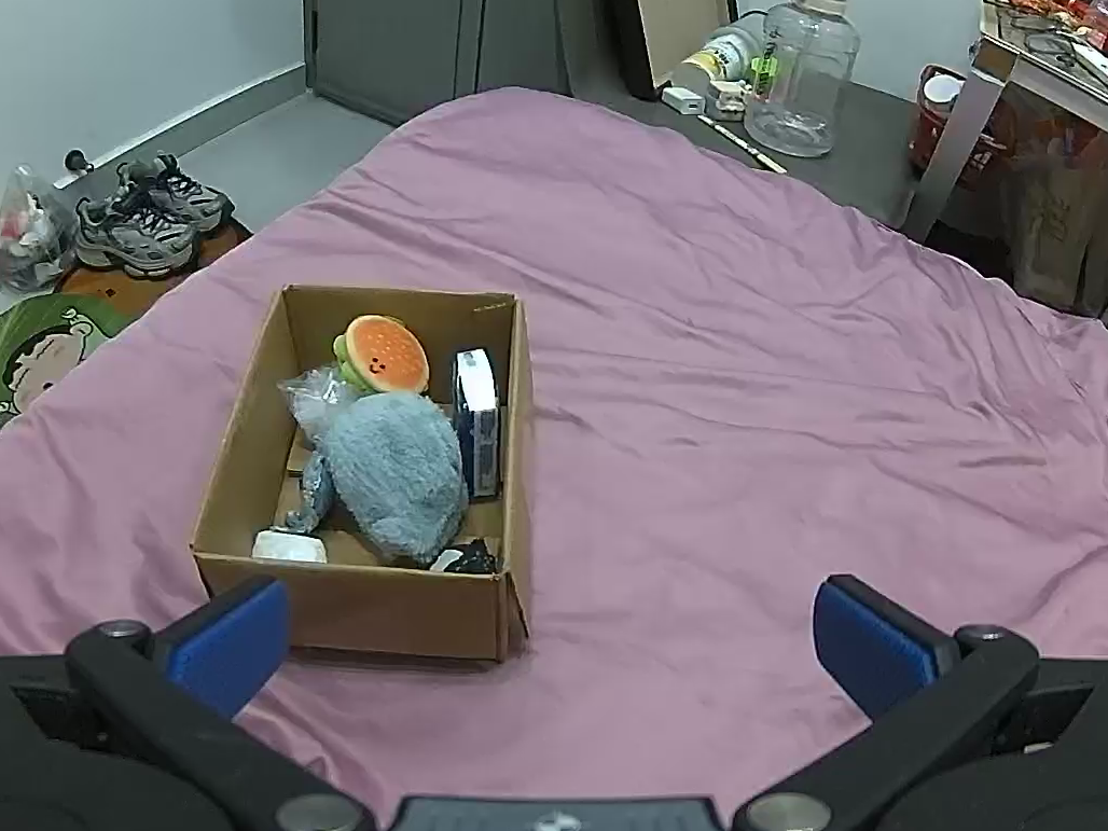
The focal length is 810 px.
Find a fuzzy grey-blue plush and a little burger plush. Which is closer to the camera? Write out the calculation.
Fuzzy grey-blue plush: pixel (397, 474), depth ~ 42.8 cm
Little burger plush: pixel (386, 354), depth ~ 48.1 cm
Comparison: 42.8 < 48.1
Closer: fuzzy grey-blue plush
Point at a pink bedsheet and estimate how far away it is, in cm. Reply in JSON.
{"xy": [779, 372], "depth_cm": 60.8}
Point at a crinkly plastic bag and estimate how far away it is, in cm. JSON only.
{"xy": [316, 397], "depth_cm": 48.3}
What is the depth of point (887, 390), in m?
0.603
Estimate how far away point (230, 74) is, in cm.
160.7
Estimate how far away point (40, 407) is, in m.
0.503
